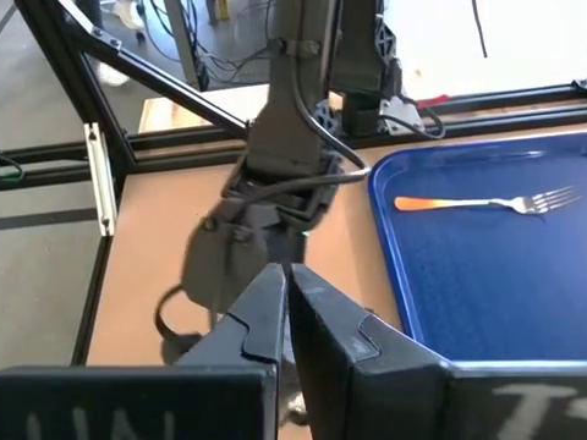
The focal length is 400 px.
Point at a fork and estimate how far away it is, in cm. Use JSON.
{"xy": [489, 203], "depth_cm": 51.0}
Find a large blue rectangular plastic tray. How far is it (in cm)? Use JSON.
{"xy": [502, 275], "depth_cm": 44.9}
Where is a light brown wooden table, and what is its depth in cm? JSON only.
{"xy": [130, 287], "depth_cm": 50.1}
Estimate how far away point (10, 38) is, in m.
3.101
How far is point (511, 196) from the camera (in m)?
0.512
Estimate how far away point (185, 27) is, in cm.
156.2
